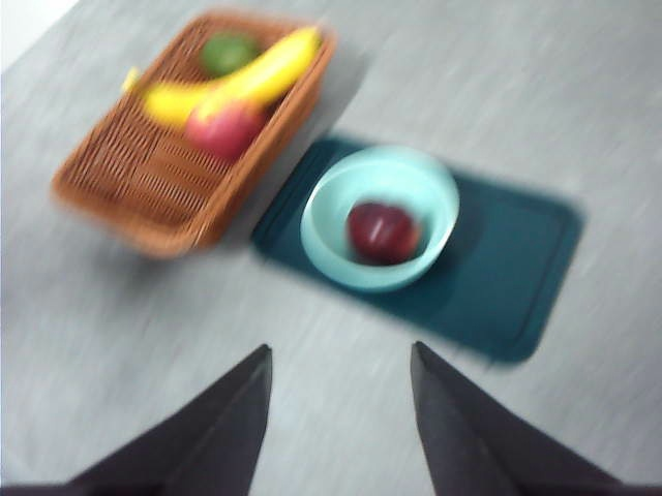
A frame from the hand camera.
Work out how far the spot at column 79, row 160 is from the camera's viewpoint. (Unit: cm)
47.8
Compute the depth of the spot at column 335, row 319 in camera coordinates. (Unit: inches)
15.7
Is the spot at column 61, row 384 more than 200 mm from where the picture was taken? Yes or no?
Yes
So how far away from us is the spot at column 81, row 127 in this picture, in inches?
23.4
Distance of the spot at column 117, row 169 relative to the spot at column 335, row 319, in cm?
29.9
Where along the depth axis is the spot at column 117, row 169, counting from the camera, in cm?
50.8
